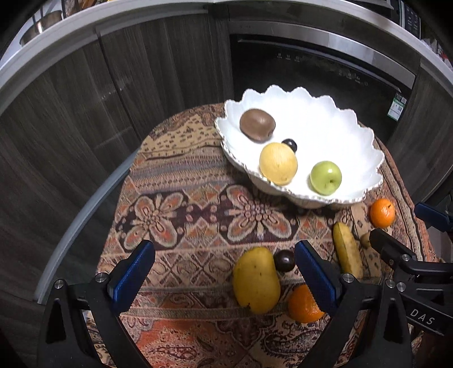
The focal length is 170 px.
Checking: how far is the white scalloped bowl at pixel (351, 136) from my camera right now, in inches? It's 10.1 inches away.
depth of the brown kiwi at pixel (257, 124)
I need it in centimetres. 27.1 centimetres from the camera.
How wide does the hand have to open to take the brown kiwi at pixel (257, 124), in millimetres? I'd estimate 62 millimetres.
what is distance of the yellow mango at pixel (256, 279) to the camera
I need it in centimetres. 15.5 centimetres from the camera.
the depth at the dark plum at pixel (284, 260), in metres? It's about 0.175 metres away.
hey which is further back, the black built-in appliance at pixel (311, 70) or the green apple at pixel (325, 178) The black built-in appliance is farther.
